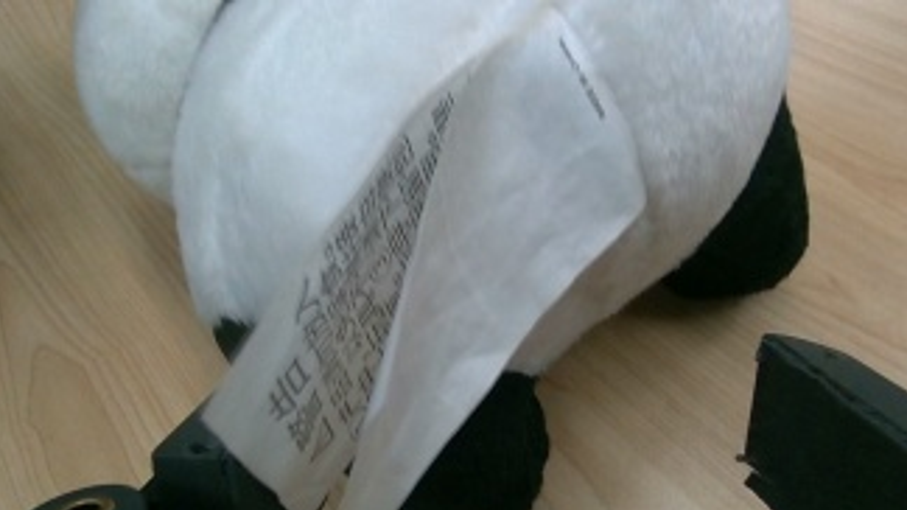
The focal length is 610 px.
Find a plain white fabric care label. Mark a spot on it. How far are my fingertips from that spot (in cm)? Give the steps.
Where the fingertips would meet: at (539, 382), depth ≈ 11.2 cm
Plain white fabric care label: at (544, 158), depth ≈ 9.3 cm
Forward = object depth - fingertip depth = 9.3 - 11.2 = -1.9 cm
Right of the fingertips ≈ -0.1 cm
Down from the fingertips ≈ -3.6 cm
Distance = √(forward² + right² + down²) = √((-1.9)² + (-0.1)² + (-3.6)²) = 4.1 cm
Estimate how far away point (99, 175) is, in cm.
28.3
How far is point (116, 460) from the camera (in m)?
0.195
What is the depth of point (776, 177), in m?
0.155
